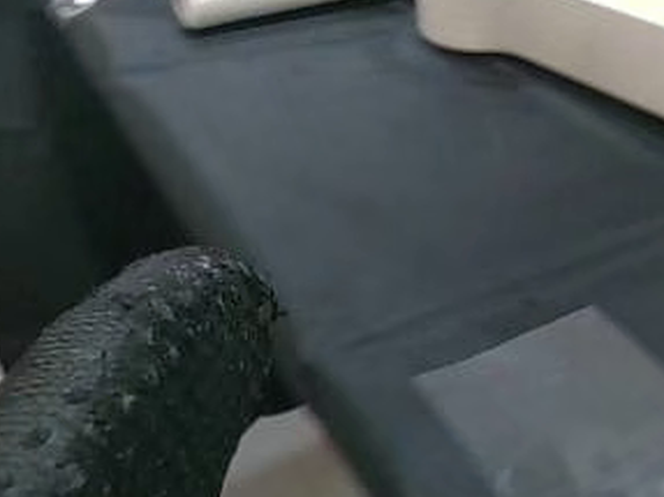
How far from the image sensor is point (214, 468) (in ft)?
0.296

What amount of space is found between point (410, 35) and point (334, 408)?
0.799 feet

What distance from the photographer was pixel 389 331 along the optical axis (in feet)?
0.808

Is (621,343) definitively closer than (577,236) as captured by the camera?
Yes

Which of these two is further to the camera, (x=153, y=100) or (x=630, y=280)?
(x=153, y=100)

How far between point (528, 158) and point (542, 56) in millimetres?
70

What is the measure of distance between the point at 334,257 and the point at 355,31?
18.8 centimetres

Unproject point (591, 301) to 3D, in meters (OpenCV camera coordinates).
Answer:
(0.071, 0.015, 0.250)

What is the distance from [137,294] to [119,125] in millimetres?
298

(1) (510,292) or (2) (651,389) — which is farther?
(1) (510,292)

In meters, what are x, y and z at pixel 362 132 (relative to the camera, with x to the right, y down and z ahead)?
(0.012, -0.043, 0.346)

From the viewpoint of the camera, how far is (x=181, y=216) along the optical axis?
1.041ft

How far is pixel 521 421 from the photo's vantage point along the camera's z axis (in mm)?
214

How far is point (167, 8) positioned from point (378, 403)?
11.62 inches

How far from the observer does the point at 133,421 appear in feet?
0.249

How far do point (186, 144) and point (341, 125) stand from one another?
0.182 ft

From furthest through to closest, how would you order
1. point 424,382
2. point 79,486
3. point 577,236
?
1. point 577,236
2. point 424,382
3. point 79,486

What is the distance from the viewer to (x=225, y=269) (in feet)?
0.328

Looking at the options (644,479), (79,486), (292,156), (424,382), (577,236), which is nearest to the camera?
(79,486)

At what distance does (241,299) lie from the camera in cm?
10.0

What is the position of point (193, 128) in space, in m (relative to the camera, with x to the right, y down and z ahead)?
(-0.050, -0.045, 0.356)

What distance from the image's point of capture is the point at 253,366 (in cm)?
10.2

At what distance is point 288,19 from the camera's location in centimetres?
44.9
